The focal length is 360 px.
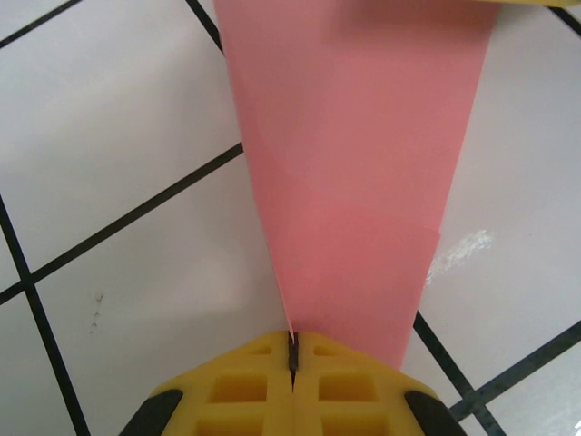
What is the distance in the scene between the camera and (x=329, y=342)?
83 millimetres

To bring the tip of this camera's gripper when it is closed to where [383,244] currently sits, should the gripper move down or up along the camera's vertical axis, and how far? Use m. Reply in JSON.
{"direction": "up", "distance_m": 0.027}

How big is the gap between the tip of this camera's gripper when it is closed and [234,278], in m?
0.030

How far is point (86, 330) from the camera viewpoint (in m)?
0.112

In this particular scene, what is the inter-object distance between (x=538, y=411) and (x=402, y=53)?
0.112 m

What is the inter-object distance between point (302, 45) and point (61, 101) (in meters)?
0.094

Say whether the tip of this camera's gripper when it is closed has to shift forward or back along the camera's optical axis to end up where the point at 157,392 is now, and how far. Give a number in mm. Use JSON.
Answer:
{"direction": "back", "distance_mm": 29}

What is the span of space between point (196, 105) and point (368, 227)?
0.074 meters

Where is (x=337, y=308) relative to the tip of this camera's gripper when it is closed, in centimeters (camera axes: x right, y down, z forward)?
(1.2, -0.9, 0.9)

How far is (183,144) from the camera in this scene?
125mm

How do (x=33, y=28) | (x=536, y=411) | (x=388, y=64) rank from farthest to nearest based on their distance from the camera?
1. (x=33, y=28)
2. (x=388, y=64)
3. (x=536, y=411)

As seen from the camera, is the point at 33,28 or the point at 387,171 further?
the point at 33,28

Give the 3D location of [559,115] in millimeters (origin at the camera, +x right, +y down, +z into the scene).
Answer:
(84, -32, 110)

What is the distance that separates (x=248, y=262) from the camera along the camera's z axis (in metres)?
0.111

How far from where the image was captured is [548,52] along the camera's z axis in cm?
11.6

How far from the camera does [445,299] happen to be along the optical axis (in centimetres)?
10.1

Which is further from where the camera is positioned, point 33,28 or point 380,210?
point 33,28

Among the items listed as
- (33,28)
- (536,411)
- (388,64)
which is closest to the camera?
(536,411)

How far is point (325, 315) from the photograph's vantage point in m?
0.103

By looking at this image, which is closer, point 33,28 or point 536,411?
point 536,411

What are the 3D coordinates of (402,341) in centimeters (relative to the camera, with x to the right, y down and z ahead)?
(3.2, 3.4, 10.0)

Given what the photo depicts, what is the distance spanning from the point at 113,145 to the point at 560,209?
5.76 inches

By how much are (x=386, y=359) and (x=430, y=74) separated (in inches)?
3.57

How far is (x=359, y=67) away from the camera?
12.0 cm

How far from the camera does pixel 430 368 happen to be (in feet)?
0.319

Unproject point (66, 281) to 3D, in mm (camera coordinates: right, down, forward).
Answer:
(-73, 20, 117)

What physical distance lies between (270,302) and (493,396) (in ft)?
0.212
